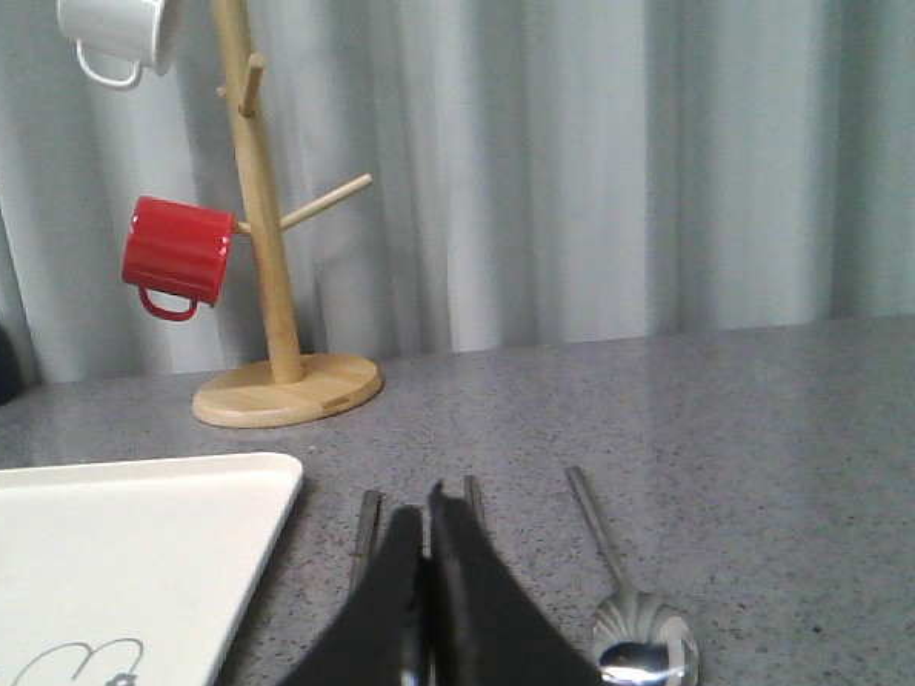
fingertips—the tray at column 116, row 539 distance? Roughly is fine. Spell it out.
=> thirty-three centimetres
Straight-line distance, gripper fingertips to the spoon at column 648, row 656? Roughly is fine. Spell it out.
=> nineteen centimetres
